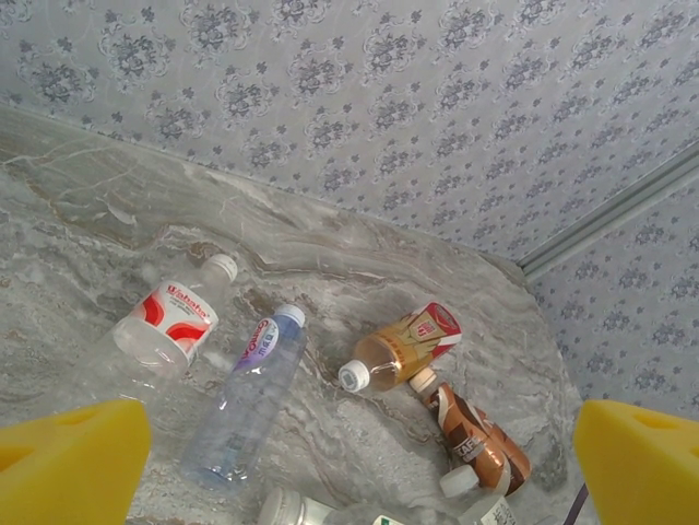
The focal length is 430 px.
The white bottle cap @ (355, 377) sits 36 centimetres from the gripper's fingertips.
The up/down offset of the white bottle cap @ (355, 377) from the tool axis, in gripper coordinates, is 22 centimetres down.
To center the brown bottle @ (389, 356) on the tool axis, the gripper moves 3 centimetres right and 22 centimetres down.
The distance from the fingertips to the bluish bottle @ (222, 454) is 29 centimetres.
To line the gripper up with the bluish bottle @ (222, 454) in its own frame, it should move 11 centimetres left and 21 centimetres down.
